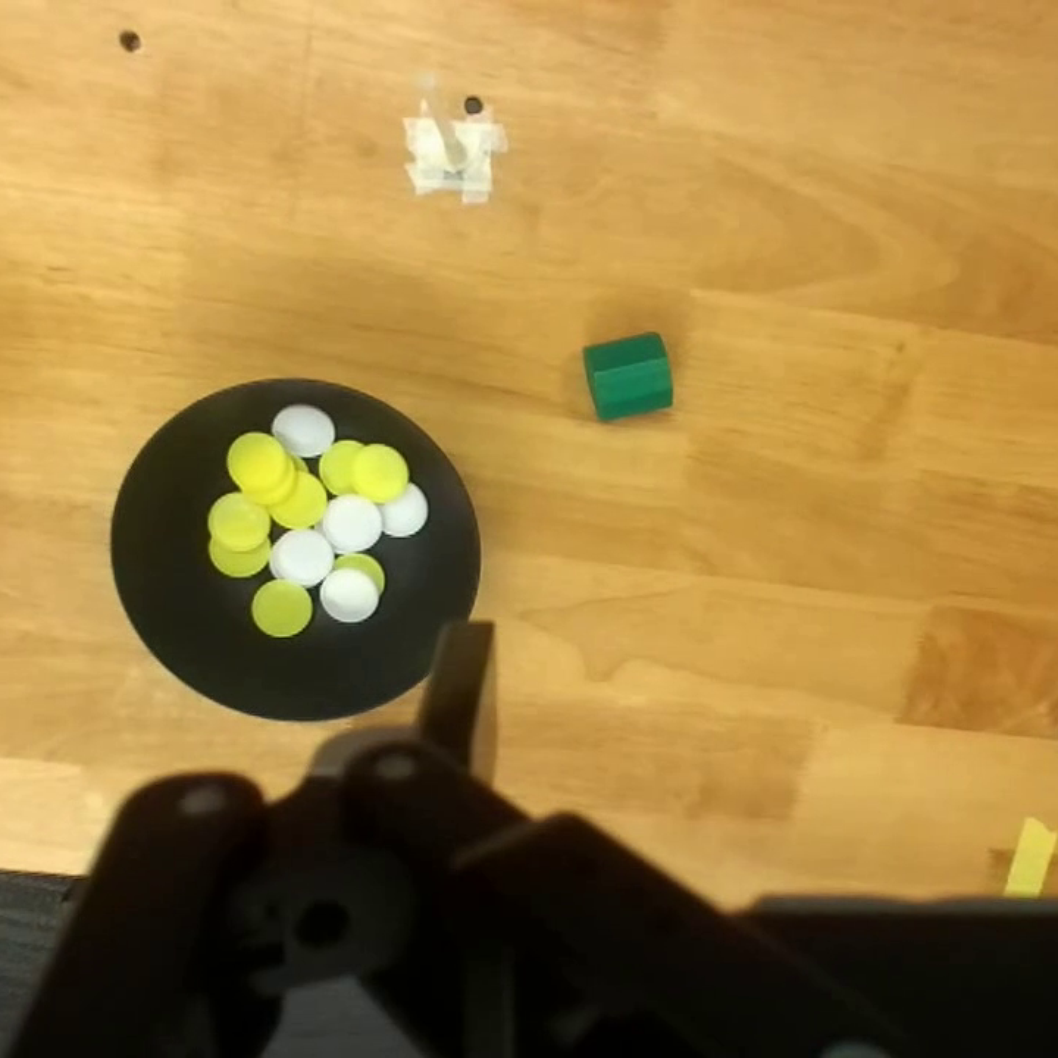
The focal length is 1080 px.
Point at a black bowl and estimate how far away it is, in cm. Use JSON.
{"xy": [328, 673], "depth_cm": 54.9}
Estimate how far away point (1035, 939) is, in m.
0.093
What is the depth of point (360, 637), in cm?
56.4
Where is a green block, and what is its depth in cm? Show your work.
Location: (628, 365)
Opposite edges: (589, 385), (668, 368)
Span in the image = √((668 - 589)² + (385 - 368)²) = 81 px
Real span ≈ 3.9 cm
Depth = focal length · real span / span in the image = 1080 · 3.9 / 81 = 52.0 cm
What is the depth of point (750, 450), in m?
0.579
